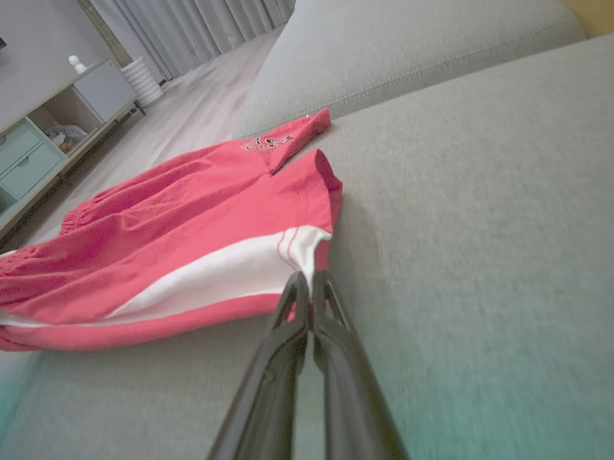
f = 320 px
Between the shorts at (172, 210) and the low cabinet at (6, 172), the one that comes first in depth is the shorts.
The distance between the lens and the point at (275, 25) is 3.303 m.
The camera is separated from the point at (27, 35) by 2.368 m.
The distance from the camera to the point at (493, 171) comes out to 0.188 m.
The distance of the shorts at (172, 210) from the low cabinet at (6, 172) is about 2.219 m.
